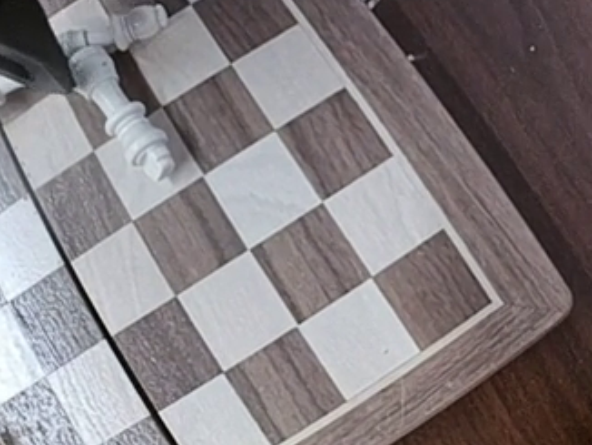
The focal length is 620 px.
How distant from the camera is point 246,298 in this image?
207mm

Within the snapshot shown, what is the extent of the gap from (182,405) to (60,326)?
0.052m

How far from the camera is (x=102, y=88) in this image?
0.704 feet

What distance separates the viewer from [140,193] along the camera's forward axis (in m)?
0.213

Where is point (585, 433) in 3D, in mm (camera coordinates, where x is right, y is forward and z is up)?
(115, 219, -86)

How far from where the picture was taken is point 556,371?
0.732 ft

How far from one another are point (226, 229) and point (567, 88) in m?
0.153

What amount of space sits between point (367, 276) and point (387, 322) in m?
0.017

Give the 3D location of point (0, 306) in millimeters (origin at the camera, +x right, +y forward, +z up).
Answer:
(-109, 209, -32)

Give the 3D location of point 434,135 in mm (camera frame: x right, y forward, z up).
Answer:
(49, 213, 31)

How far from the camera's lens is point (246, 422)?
0.658 feet

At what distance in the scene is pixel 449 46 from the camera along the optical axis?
0.243 m

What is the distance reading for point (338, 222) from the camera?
20.9 cm

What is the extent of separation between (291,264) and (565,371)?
0.385ft

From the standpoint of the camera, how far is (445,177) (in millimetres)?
211

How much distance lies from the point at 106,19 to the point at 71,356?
0.420ft

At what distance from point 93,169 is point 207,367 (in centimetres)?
8.1

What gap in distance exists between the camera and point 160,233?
21.1 cm
